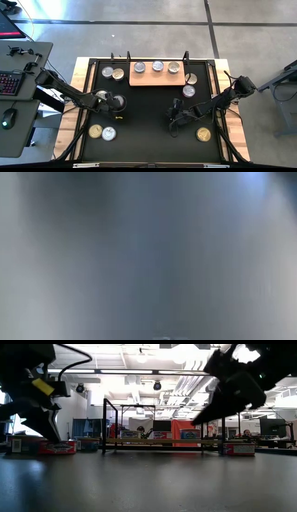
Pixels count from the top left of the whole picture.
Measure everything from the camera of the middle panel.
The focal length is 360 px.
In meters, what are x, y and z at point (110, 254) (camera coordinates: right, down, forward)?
(-0.023, -0.001, 0.220)

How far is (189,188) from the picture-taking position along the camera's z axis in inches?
10.90

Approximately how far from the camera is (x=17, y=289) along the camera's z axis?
191mm

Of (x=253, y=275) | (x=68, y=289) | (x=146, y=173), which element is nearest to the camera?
(x=68, y=289)

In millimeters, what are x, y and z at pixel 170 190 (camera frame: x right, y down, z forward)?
(16, -48, 271)

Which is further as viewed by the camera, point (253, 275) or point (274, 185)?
point (274, 185)

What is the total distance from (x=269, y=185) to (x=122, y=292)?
0.549 feet

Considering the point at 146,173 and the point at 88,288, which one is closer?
the point at 88,288

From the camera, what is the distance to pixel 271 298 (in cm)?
22.1

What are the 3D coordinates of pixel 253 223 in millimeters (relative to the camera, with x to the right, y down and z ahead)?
(76, -23, 264)

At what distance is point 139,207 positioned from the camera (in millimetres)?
252

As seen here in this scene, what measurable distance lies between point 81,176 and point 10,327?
0.127m

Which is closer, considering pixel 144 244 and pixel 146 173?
pixel 144 244

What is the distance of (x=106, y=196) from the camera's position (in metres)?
0.253

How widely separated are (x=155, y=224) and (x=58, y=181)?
0.074m

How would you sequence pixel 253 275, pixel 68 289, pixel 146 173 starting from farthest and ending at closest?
1. pixel 146 173
2. pixel 253 275
3. pixel 68 289

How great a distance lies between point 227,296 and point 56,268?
102 millimetres

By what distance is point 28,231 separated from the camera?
0.219 m

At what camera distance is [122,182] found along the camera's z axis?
0.266m

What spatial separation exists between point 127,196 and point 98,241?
0.161 feet

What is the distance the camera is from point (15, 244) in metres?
0.211

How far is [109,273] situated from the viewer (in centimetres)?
21.0

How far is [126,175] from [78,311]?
122 mm
